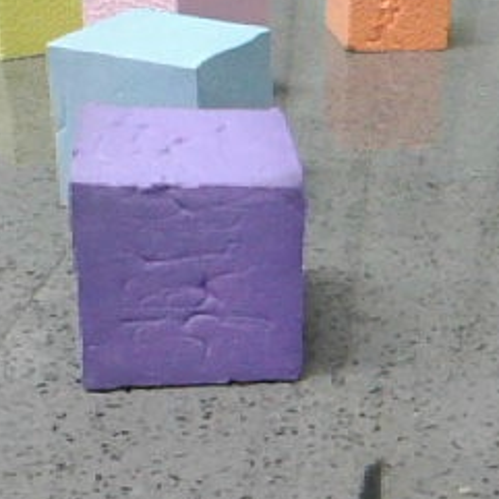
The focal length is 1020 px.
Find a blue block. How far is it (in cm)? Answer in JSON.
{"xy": [145, 59], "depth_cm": 33.8}
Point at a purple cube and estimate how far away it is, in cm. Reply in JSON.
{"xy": [187, 197], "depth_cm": 25.0}
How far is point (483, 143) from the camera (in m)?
0.456
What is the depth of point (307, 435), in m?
0.259
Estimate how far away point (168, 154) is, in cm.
26.5
